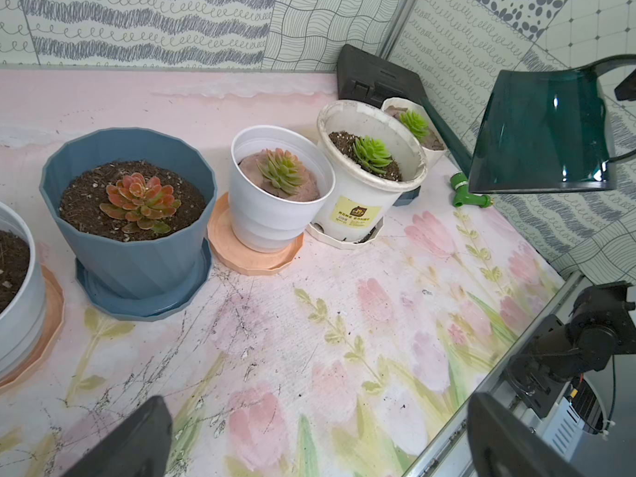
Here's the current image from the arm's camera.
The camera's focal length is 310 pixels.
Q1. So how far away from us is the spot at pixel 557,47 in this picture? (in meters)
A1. 0.627 meters

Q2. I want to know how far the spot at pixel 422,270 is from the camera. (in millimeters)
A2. 529 millimeters

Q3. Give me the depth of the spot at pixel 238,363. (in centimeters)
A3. 34.5 centimeters

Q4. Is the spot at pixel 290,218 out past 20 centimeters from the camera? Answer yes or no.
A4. Yes

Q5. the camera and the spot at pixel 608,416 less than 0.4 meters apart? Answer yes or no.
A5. No

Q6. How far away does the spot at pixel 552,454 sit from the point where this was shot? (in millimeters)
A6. 70 millimeters

